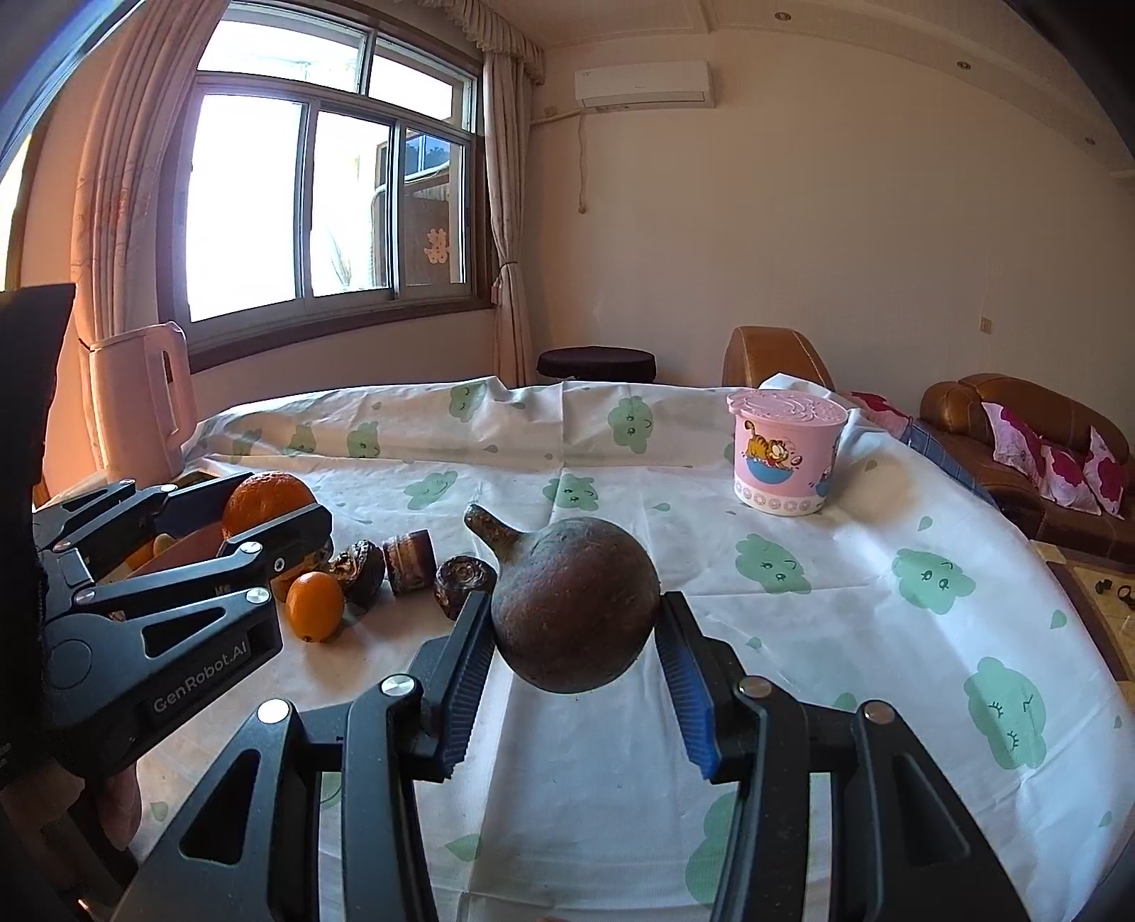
1. To get to the brown fruit at (x=577, y=593), must the large orange at (x=269, y=494) move right or left in the picture?
right
2. Picture-wise, does getting the brown fruit at (x=577, y=593) to the pink cup require moving it down or up?
up
3. right or left: where does the small orange citrus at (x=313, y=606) have to go to get to the pink cup?
right
4. Is the brown fruit at (x=577, y=593) skinnier than 3.6 inches? Reply YES or NO.
YES
5. The small orange citrus is the goal: which vertical direction on screen gets the pink cup there?
down
6. Is the small orange citrus farther from or closer to the camera than the brown fruit at (x=577, y=593)? State which.
farther
